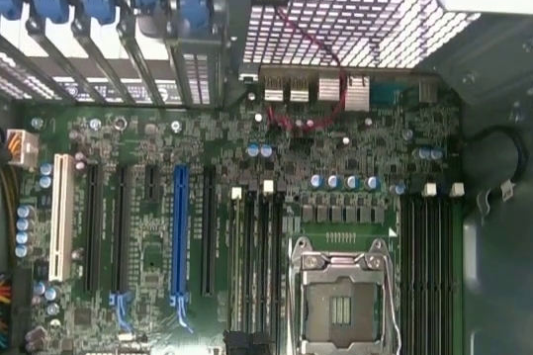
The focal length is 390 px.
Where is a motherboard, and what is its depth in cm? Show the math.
Location: (182, 228)
Edges: (22, 266), (460, 238)
Span in pixels = √((460 - 22)² + (266 - 238)²) = 439 px
Real span ≈ 31.9 cm
Depth = focal length · real span / span in pixels = 390 · 31.9 / 439 = 28.3 cm
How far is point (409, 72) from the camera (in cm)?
25.9
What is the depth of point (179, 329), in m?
0.277
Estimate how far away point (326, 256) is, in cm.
28.0
